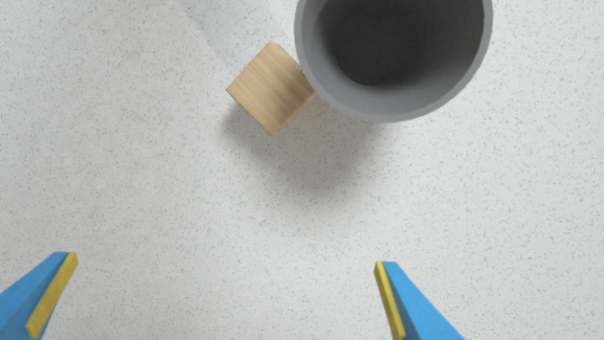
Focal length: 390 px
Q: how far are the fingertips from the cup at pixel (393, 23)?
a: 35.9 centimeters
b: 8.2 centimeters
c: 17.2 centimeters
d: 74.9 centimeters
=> c
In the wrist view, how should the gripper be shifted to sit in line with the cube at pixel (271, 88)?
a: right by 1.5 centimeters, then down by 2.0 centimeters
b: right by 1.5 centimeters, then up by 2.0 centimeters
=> b
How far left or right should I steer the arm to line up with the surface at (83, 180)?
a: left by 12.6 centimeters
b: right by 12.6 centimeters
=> a
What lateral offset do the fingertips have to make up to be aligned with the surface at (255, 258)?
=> right by 0.4 centimeters
